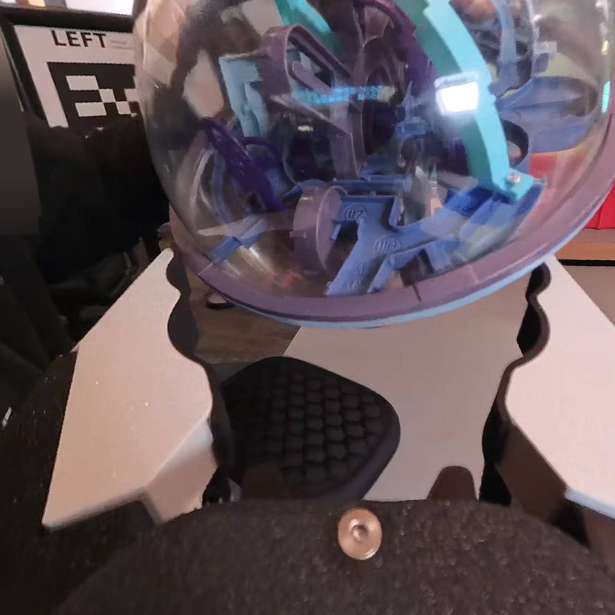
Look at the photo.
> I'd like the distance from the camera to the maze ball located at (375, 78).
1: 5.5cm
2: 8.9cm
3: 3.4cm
2
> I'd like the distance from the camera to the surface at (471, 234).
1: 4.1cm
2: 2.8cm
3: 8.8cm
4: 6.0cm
3
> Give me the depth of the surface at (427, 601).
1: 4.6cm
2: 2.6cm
1
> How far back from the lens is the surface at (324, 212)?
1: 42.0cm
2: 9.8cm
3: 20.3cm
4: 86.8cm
2
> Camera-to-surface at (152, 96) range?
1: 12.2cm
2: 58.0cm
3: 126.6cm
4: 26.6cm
1
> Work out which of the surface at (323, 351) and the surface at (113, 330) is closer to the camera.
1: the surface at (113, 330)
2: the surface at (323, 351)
1
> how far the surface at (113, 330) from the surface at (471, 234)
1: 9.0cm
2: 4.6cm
1
